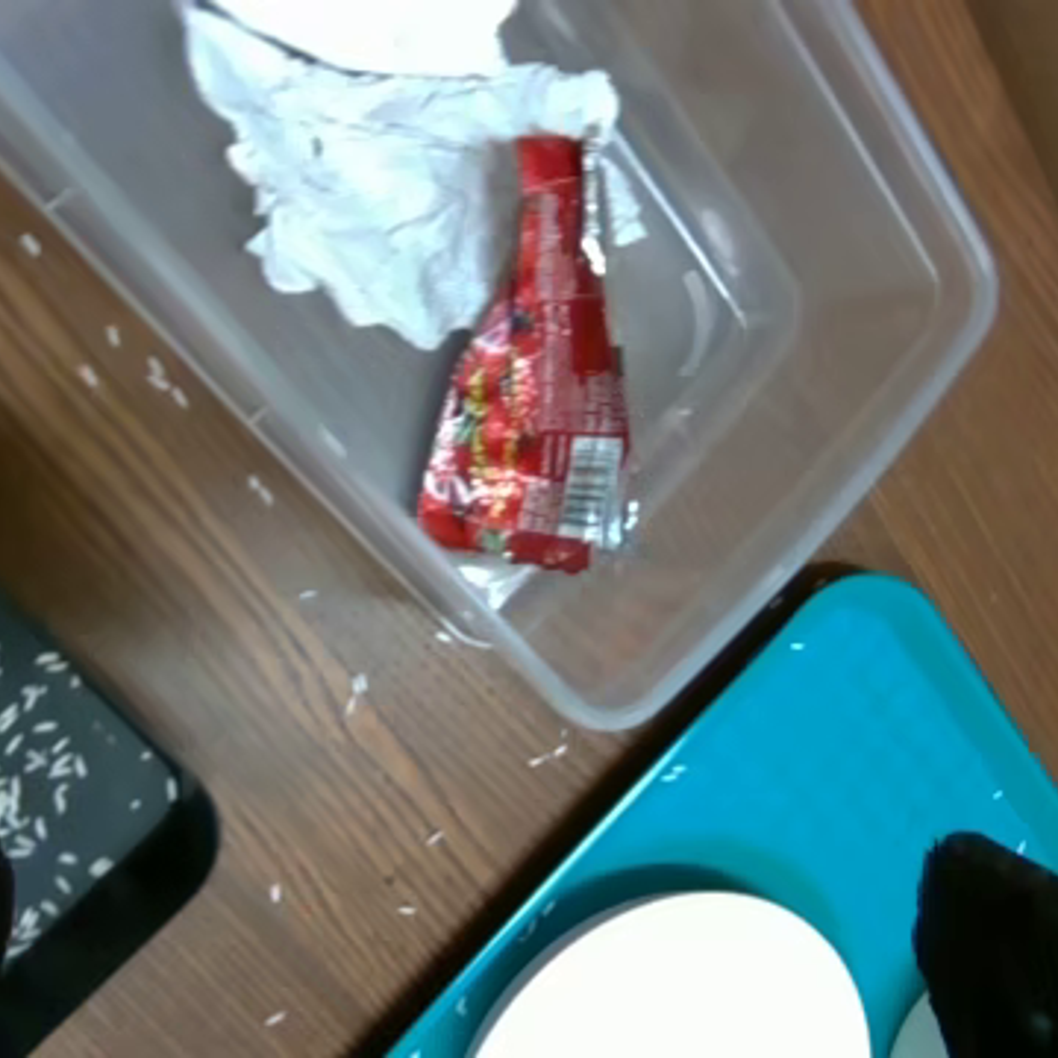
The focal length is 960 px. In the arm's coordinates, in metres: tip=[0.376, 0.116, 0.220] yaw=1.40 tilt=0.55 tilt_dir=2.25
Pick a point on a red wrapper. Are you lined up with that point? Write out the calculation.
Red wrapper: pixel (518, 498)
Spot straight below the gripper: (198, 598)
Gap right in the picture: about 0.098 m
Gap up in the picture: about 0.033 m
Picture right, in the arm's axes = (cos(yaw), sin(yaw)) = (cos(1.40), sin(1.40)) = (0.170, 0.985)
Picture up, in the arm's axes = (-sin(yaw), cos(yaw)) = (-0.985, 0.170)
Move = gap right * picture right + gap up * picture up = 0.098 * (0.170, 0.985) + 0.033 * (-0.985, 0.170) = (-0.016, 0.102) m
Goal = tip + move = (0.376, 0.116) + (-0.016, 0.102) = (0.360, 0.218) m
Length of the move = sqrt((-0.016)^2 + 0.102^2) = 0.103 m
Lined up (within 0.02 m)? 0.103 >= 0.02, so no
